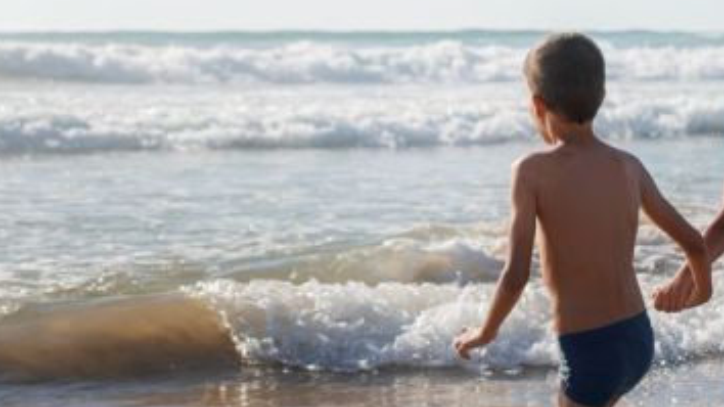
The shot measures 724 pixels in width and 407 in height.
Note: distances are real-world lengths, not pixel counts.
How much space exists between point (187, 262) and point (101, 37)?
1752 inches

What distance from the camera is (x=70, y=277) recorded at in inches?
373

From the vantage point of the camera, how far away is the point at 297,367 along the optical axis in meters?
7.96

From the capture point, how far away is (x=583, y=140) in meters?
4.29

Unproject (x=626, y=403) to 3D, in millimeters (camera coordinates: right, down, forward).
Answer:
(1144, 873, 7190)

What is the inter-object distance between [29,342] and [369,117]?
1526 centimetres

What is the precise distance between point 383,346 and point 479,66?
3137cm

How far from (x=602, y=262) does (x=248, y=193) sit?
1038 centimetres

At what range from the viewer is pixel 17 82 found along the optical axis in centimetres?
3075

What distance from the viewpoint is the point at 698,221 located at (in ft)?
42.4

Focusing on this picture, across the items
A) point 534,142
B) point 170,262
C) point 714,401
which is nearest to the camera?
point 714,401

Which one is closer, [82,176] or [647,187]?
[647,187]

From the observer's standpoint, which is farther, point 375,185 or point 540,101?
point 375,185

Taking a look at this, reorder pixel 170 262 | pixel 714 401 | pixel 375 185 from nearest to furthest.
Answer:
1. pixel 714 401
2. pixel 170 262
3. pixel 375 185

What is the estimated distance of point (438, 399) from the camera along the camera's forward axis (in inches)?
287

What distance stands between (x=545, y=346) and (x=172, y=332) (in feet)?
6.11

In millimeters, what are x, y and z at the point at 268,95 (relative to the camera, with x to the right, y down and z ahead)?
(-1660, -1937, 28866)

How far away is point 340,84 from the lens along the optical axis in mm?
33986

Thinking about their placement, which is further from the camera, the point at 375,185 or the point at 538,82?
the point at 375,185

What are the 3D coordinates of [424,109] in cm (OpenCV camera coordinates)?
(92, -140, 2432)

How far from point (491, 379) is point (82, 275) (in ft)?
9.56

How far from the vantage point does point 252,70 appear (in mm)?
34941

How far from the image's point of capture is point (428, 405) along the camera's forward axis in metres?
7.17
